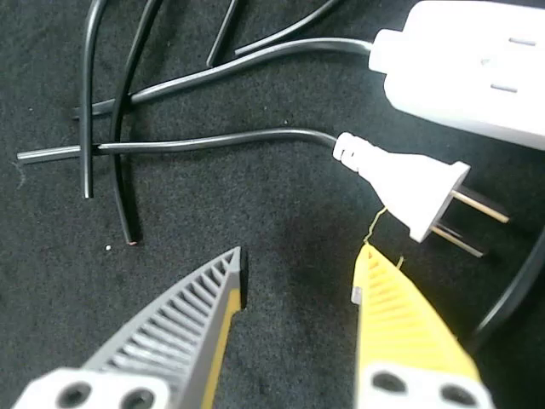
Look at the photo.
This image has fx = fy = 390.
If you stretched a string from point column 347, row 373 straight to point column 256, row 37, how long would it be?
Straight line: 12 cm.
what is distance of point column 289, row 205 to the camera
The depth is 14 cm.
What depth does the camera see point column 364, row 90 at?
Close to 13 cm.
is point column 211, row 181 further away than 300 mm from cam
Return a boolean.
false
